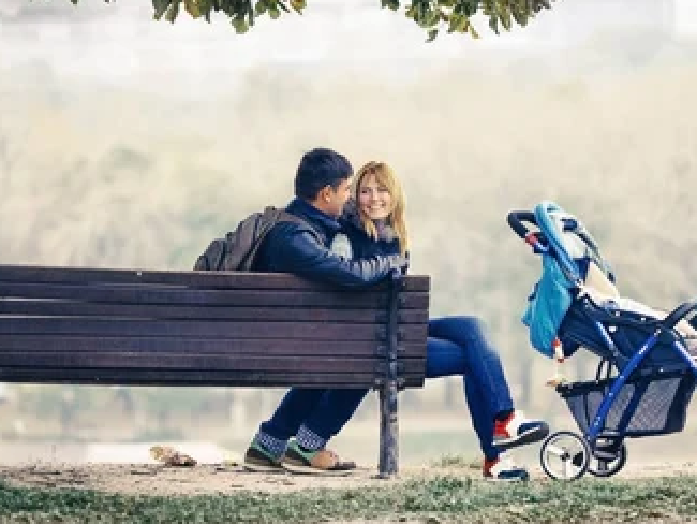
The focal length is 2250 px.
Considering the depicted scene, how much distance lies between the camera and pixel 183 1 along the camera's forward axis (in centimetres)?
1522

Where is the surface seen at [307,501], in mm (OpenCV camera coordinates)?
(-204, 1199, 11280)

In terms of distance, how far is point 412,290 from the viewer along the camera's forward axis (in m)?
13.1

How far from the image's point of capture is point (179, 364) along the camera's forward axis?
13.1 metres

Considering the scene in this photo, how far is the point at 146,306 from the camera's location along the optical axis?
13.1 metres

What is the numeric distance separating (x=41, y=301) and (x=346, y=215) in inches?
72.8

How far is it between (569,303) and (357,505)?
2.23m

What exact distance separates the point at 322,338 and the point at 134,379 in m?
1.14

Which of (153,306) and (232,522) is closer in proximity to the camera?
(232,522)

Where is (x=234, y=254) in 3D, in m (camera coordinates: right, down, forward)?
(-0.67, -0.04, 13.40)

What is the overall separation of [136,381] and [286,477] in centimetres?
106

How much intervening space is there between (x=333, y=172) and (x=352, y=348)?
104 centimetres

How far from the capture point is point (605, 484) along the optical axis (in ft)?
38.8

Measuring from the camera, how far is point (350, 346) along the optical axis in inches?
515

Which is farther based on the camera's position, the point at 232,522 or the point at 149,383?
the point at 149,383

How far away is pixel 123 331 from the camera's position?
1317 cm

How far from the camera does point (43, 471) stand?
13.5m

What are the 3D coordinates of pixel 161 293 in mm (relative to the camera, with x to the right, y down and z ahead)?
(-1084, 181, 13131)

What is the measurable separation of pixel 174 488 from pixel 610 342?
102 inches

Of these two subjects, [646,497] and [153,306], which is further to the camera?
[153,306]

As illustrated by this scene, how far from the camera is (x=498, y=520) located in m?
10.5
